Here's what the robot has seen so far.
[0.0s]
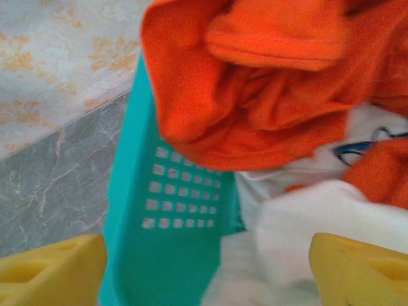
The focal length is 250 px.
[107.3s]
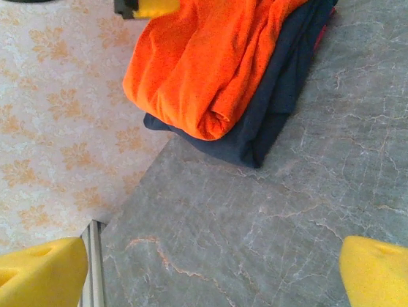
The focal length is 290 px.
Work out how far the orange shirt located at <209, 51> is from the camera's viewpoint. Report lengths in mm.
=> roughly 286 mm
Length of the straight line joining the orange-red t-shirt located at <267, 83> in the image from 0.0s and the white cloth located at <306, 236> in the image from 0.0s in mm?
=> roughly 87 mm
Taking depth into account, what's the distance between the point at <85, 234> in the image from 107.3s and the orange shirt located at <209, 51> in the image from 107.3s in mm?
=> roughly 455 mm
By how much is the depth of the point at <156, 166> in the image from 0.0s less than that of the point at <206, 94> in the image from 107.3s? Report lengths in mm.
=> 114 mm
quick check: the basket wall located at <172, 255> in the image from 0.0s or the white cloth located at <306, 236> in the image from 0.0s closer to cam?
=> the white cloth
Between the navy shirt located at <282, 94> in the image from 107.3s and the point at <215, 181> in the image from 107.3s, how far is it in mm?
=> roughly 129 mm
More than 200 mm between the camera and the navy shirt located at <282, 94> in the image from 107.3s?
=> yes
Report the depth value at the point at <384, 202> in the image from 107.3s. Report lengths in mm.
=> roughly 197 mm
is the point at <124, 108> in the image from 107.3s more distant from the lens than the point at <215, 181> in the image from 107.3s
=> yes
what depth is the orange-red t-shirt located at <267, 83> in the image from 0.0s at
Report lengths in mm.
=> roughly 146 mm
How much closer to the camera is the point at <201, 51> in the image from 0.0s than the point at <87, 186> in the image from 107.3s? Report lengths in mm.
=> 404 mm
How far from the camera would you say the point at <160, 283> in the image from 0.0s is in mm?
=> roughly 145 mm
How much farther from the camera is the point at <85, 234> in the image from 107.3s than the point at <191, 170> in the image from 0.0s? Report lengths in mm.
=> 397 mm
